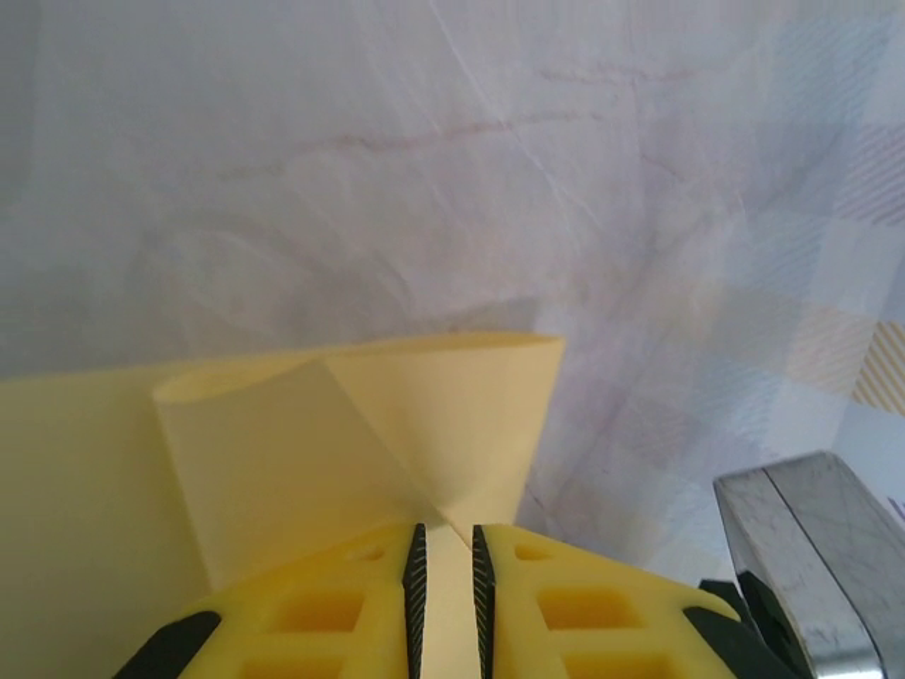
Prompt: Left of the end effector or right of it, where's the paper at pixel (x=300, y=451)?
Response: left

